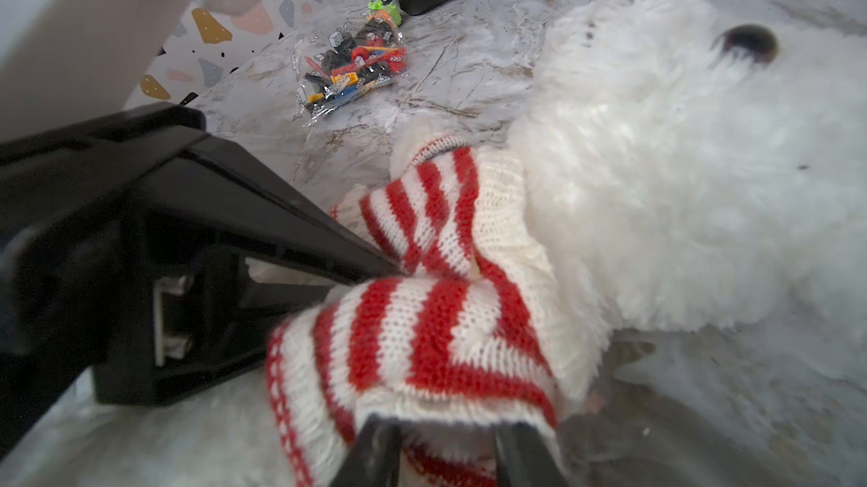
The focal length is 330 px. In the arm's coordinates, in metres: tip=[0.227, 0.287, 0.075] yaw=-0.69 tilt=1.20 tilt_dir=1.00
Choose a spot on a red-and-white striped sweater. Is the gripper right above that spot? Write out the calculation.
Red-and-white striped sweater: pixel (428, 346)
Going straight down, the gripper lands at: (444, 397)
Error right in the image ~ 0.004 m
Error up in the image ~ 0.005 m
Image right, in the arm's axes = (cos(yaw), sin(yaw)) = (cos(-0.69), sin(-0.69)) = (0.771, -0.637)
Image up, in the arm's axes = (-sin(yaw), cos(yaw)) = (0.637, 0.771)
Move = error right * image right + error up * image up = 0.004 * (0.771, -0.637) + 0.005 * (0.637, 0.771) = (0.006, 0.001) m
New position = tip + move = (0.227, 0.287) + (0.006, 0.001) = (0.233, 0.288) m
Length of the move = sqrt(0.006**2 + 0.001**2) = 0.006 m
Lined up (within 0.02 m)? 0.006 < 0.02, so yes
